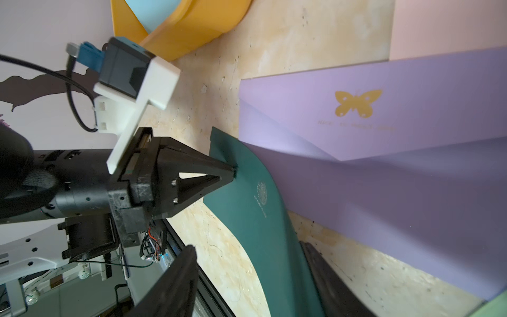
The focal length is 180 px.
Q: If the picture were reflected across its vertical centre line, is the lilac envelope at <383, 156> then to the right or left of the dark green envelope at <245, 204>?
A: Left.
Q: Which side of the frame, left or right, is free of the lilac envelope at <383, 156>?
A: Left.
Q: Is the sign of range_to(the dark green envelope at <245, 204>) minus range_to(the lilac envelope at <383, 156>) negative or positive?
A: Positive.
